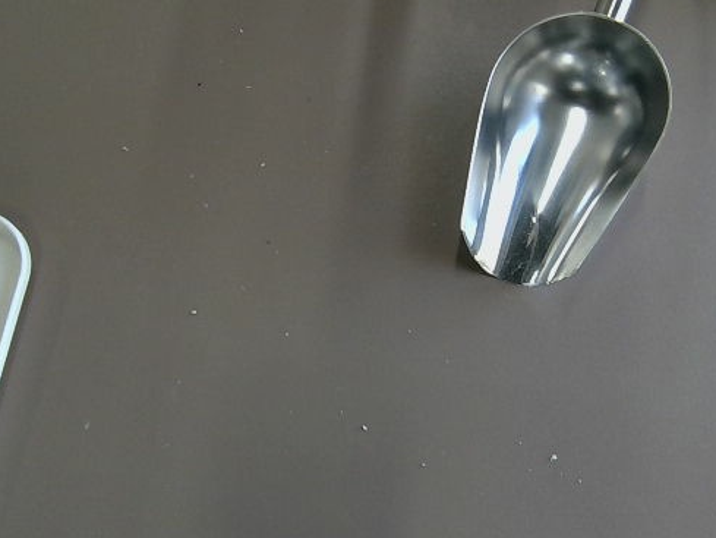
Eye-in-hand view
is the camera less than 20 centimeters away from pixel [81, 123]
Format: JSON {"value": false}
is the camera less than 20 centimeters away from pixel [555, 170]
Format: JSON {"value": false}
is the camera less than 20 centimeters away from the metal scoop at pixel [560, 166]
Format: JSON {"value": false}
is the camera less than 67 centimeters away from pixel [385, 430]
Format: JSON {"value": true}
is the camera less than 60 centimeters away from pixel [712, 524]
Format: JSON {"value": true}
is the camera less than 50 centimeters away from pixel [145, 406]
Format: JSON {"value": true}
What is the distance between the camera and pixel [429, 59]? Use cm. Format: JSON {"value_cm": 41.6}
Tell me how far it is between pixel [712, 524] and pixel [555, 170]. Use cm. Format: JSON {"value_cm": 20.2}
